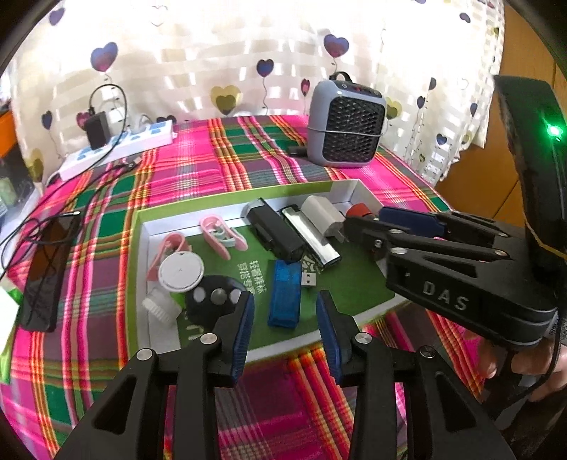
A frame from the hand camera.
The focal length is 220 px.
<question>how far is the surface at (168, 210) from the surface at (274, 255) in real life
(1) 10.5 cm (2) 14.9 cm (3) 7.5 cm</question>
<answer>(1)</answer>
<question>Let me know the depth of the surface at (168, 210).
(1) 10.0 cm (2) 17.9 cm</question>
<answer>(2)</answer>
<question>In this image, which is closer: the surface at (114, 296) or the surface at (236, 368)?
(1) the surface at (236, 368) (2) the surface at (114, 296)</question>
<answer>(1)</answer>
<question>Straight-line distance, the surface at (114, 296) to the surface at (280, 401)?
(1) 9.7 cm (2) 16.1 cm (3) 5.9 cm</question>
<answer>(2)</answer>
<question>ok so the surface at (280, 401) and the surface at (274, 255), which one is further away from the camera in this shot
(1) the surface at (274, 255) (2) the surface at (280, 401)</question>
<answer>(1)</answer>
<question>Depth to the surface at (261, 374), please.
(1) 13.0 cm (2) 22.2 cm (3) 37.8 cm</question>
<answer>(1)</answer>
